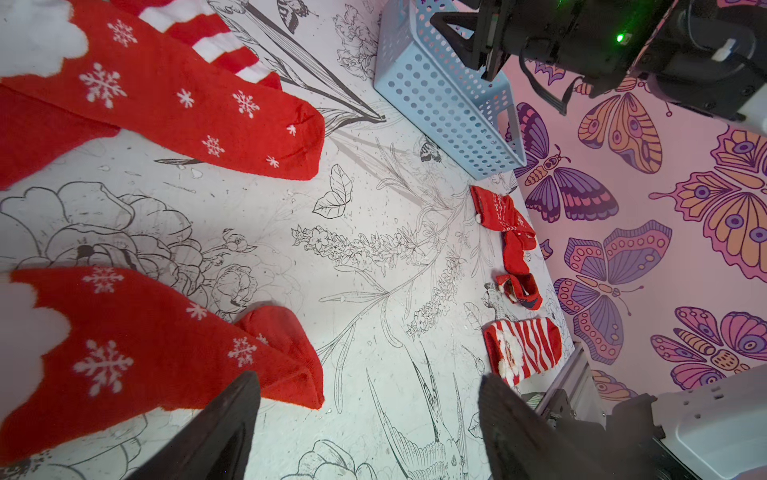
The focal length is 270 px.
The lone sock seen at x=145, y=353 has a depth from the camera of 0.14 m.
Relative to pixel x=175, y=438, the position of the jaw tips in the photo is higher.
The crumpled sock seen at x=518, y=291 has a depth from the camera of 0.42 m.
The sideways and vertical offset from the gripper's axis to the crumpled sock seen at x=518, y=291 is 0.23 m right and 0.18 m down.
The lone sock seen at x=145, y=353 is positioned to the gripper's left.
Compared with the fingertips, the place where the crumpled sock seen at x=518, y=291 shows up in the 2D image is higher.
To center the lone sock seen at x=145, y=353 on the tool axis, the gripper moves 0.12 m left and 0.03 m down.
